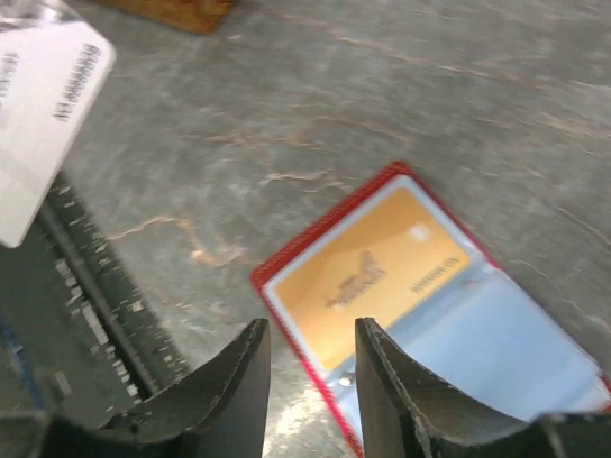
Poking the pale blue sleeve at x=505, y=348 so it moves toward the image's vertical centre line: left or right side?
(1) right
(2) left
(1)
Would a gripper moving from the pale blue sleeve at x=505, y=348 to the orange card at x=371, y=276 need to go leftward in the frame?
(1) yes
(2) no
(1)
